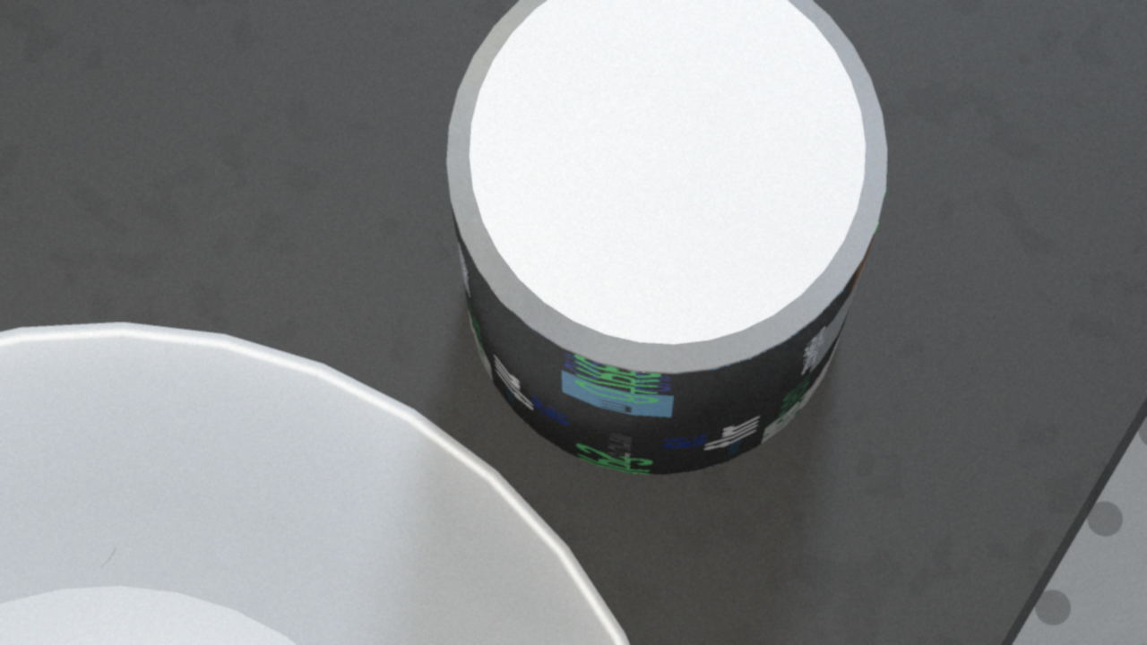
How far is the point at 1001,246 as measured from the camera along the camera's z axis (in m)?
0.685

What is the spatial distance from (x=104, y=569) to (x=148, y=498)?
16 millimetres

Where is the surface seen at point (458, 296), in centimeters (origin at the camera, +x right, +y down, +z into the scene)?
(-2.3, -0.5, 68.4)

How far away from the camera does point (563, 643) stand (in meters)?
0.649

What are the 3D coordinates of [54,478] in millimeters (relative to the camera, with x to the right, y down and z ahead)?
(-100, 30, 665)

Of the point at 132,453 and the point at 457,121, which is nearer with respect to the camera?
the point at 457,121

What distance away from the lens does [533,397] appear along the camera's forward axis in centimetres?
63.7

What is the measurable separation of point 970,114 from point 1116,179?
0.032 m

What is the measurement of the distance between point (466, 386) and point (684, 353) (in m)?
0.117

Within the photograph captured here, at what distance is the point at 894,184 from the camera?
688 millimetres

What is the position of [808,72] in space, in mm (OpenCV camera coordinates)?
(39, -42, 579)

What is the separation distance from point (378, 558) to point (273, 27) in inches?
4.44

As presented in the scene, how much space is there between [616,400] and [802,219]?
0.052m

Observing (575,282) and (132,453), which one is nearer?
(575,282)

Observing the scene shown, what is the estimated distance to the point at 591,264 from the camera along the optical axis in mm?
572

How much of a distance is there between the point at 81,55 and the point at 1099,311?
0.209 meters

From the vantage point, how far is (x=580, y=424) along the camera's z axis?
2.084ft

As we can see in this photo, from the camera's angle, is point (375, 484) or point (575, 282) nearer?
point (575, 282)

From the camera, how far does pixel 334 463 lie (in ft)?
2.163

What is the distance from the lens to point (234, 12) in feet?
2.285

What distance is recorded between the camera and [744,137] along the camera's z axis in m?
0.576
